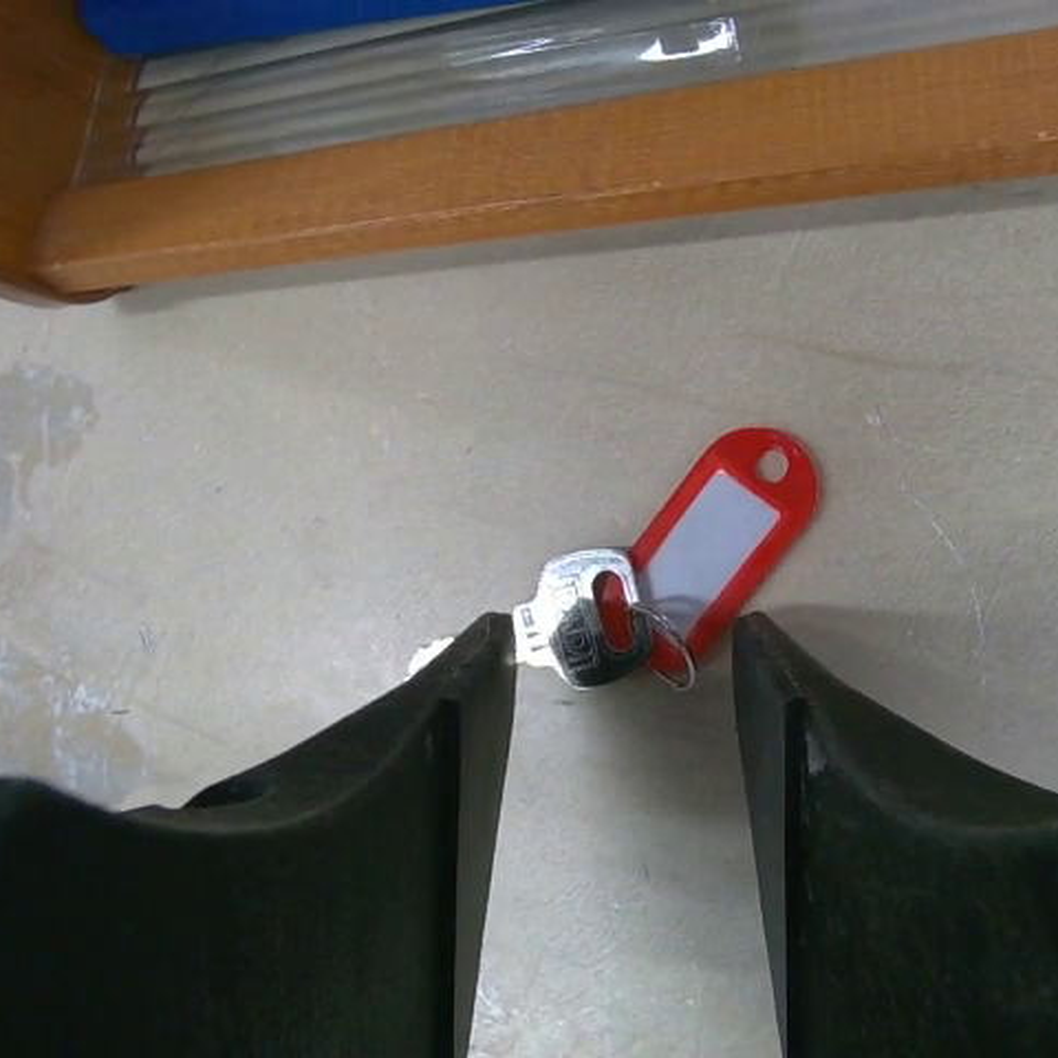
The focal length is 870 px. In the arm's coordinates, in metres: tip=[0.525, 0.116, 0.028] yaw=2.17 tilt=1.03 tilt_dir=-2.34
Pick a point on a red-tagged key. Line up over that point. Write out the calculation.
Red-tagged key: pixel (743, 501)
Going straight down, the gripper lands at: (635, 632)
Error right in the image ≈ 0.019 m
Error up in the image ≈ 0.023 m
Image right, in the arm's axes = (cos(yaw), sin(yaw)) = (cos(2.17), sin(2.17)) = (-0.564, 0.826)
Image up, in the arm's axes = (-sin(yaw), cos(yaw)) = (-0.826, -0.564)
Move = error right × image right + error up × image up = 0.019 × (-0.564, 0.826) + 0.023 × (-0.826, -0.564) = (-0.030, 0.003) m
Target = tip + move = (0.525, 0.116) + (-0.030, 0.003) = (0.495, 0.119) m
Length of the move = √((-0.030)² + 0.003²) = 0.030 m
Already lined up (within 0.02 m)? 0.030 ≥ 0.02, so no
